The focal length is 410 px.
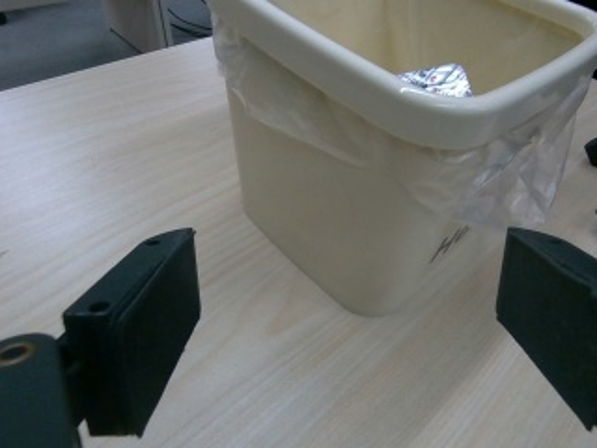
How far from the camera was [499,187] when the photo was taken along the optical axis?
179 mm

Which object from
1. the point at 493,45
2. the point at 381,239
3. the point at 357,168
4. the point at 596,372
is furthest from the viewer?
the point at 493,45

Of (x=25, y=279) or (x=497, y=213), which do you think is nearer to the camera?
(x=497, y=213)

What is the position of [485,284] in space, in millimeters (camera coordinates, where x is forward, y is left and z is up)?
(261, -124, -40)

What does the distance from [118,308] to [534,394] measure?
0.229m

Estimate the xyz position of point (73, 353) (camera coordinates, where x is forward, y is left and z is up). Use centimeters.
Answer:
(6.6, 3.6, -2.1)

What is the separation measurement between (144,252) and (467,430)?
0.624 feet

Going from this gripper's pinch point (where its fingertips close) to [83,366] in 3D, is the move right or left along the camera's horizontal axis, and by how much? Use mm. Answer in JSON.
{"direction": "left", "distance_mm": 50}

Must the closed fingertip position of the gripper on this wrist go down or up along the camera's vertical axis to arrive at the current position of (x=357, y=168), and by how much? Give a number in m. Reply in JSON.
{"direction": "up", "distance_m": 0.029}

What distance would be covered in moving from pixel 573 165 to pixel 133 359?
1.344 ft

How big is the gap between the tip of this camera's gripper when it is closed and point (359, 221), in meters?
0.079

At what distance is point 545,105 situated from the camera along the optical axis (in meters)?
0.161

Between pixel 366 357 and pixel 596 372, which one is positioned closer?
pixel 596 372

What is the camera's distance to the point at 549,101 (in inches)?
6.43

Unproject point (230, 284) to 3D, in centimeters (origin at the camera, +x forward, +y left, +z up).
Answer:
(25.2, 4.2, -3.7)

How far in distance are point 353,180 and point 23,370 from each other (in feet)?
0.452

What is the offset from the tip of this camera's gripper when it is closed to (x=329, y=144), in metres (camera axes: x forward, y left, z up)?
(0.058, 0.003, 0.040)

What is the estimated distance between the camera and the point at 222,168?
1.076ft

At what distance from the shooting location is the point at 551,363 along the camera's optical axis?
0.077m

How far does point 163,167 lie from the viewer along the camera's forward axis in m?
0.325

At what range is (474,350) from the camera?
0.229 m

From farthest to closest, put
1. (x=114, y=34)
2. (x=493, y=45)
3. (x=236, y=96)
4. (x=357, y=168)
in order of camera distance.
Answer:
1. (x=114, y=34)
2. (x=493, y=45)
3. (x=236, y=96)
4. (x=357, y=168)

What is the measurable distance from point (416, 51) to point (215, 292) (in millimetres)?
215

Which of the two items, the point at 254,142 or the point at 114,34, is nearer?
the point at 254,142

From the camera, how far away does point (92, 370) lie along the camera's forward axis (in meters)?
0.066

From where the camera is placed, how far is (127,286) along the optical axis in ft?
0.236

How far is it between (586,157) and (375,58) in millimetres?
232
